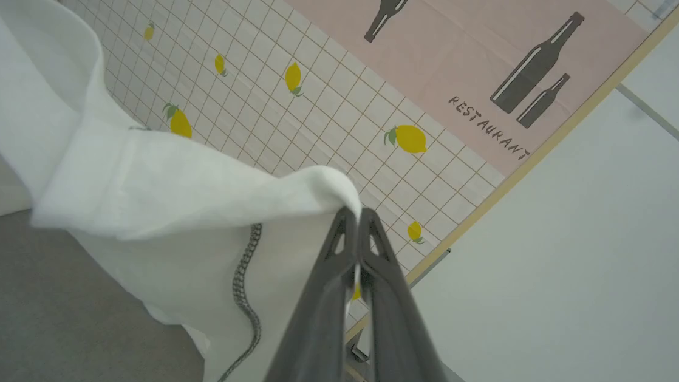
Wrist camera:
From the camera, how far is the spot at (235, 77)? Reply in plain English. Answer: Depth: 27.7 inches.
Range to the spot at (210, 23)? Reply in plain English. Answer: Roughly 27.4 inches from the viewpoint.
Depth of the spot at (459, 149) from the viewer? Reply in plain English. Answer: Its depth is about 22.3 inches.
How far away does the spot at (478, 158) sit from the point where this was shot? Reply in plain English. Answer: 22.0 inches, roughly.
